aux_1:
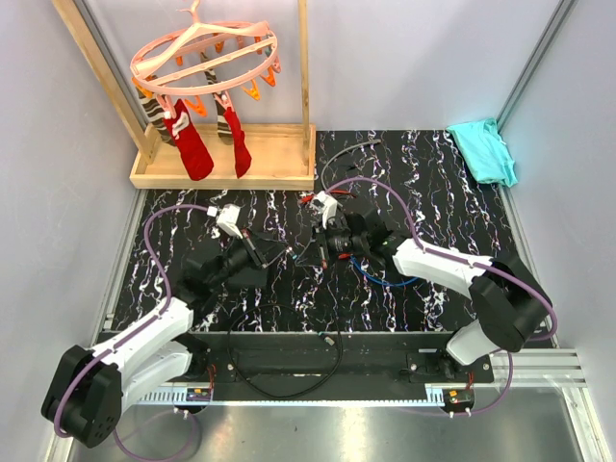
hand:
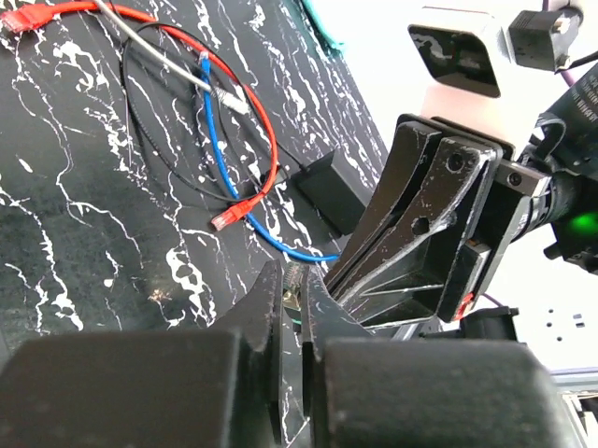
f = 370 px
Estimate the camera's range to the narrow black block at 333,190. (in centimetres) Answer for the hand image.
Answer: 45.8
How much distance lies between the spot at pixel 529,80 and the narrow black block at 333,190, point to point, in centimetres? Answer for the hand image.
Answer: 30.9
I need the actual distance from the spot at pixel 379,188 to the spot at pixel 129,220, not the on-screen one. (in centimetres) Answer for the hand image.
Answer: 19.9
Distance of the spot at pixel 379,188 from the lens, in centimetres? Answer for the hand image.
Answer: 19.3
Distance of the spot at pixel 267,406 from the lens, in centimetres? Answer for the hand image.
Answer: 7.3
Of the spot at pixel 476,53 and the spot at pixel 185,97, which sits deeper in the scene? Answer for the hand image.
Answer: spot at pixel 185,97
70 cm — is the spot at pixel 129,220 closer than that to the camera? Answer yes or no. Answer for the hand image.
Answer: yes
